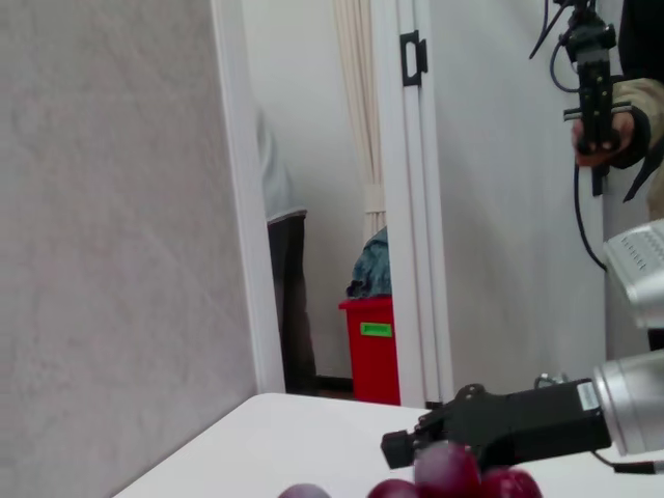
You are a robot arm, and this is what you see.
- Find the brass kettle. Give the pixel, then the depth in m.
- I can't see the brass kettle here.
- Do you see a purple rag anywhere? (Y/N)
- N
- Please tell me the depth of the point at (473, 291) as seen from the camera.
- 1.78 m from the camera.
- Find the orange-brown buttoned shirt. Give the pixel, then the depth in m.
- I don't see the orange-brown buttoned shirt anywhere in the frame.
- Roughly how far is the red bin @ (372, 348) from the point at (143, 336) in the actual scene?
- Close to 1.31 m.
